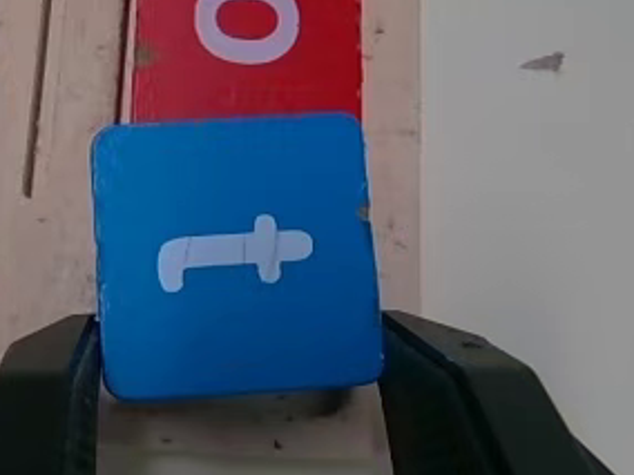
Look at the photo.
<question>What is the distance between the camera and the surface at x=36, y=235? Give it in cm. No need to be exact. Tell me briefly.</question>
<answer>11 cm or so.</answer>
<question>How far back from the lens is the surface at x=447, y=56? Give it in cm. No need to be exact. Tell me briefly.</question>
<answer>14 cm, roughly.</answer>
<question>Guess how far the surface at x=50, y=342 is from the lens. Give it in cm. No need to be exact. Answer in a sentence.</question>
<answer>It's 9 cm away.</answer>
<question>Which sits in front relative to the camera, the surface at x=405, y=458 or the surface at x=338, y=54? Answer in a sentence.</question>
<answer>The surface at x=405, y=458 is the nearer one.</answer>
